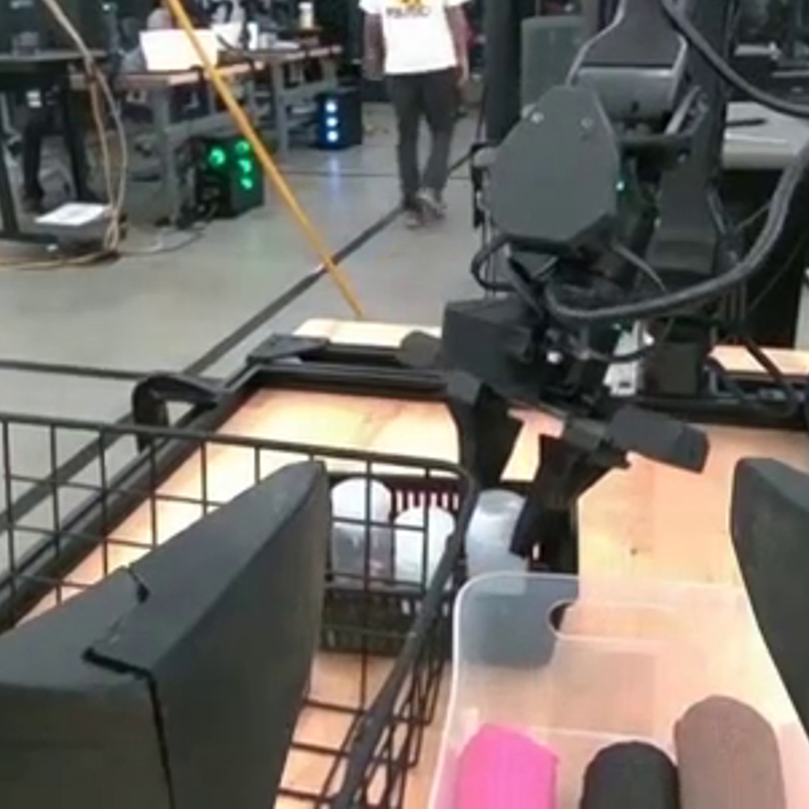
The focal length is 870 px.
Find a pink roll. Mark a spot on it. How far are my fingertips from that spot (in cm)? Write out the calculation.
Where the fingertips would meet: at (534, 487), depth ≈ 11.0 cm
Pink roll: at (515, 756), depth ≈ 33.1 cm
Ahead = object depth - fingertip depth = 33.1 - 11.0 = 22.1 cm
Right of the fingertips ≈ 1.3 cm
Down from the fingertips ≈ 14.2 cm
Straight-line distance = √(ahead² + right² + down²) = √(22.1² + 1.3² + 14.2²) = 26.3 cm
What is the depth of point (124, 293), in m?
3.589
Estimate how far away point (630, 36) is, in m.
0.470
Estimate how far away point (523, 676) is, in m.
0.414
